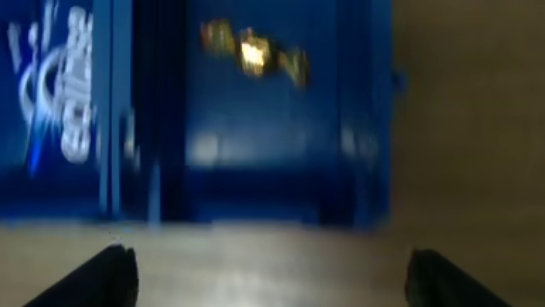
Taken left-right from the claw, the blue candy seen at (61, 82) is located 9.3 cm to the left.
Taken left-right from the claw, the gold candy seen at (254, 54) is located 1.5 cm to the left.
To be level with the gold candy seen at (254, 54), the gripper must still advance 14.7 cm.
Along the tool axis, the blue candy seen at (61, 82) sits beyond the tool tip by 10.2 cm.
